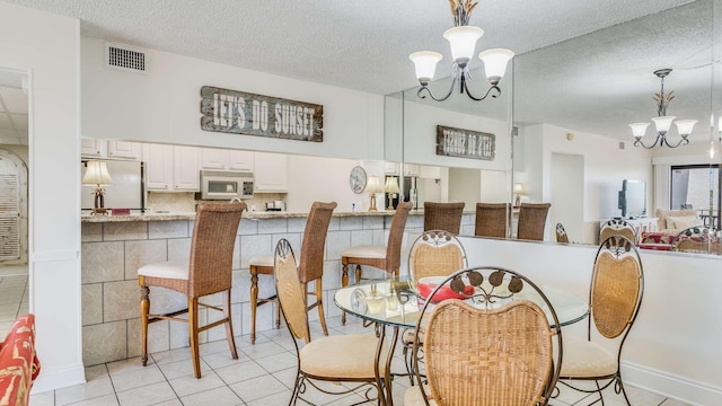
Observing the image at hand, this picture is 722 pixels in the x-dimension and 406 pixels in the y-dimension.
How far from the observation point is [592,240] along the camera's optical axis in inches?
114

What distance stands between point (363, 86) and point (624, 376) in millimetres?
3374

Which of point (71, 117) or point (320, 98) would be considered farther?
point (320, 98)

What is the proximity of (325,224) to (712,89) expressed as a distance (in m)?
2.58

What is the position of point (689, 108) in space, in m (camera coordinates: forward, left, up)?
(2.44, -1.93, 0.55)

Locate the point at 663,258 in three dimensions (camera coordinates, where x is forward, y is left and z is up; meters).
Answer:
(2.49, -1.81, -0.33)

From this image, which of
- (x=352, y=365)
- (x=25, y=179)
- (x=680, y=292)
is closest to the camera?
(x=352, y=365)

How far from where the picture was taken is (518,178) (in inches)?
135

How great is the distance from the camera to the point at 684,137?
248 centimetres

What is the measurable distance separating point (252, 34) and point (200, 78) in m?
0.83

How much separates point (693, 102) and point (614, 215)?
82 centimetres

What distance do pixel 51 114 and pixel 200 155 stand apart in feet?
10.9

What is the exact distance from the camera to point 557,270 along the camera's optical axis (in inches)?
118

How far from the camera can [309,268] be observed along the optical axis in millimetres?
3211

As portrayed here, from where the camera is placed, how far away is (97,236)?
9.41ft

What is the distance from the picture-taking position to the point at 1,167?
24.9 feet

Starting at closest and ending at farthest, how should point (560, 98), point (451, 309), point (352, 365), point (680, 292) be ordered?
point (451, 309), point (352, 365), point (680, 292), point (560, 98)

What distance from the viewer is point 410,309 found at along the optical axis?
183 cm

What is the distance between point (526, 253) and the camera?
323cm

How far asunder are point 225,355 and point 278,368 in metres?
0.48

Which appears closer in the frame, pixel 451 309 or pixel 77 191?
pixel 451 309

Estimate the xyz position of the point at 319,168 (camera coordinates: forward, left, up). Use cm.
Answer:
(666, 66, 55)
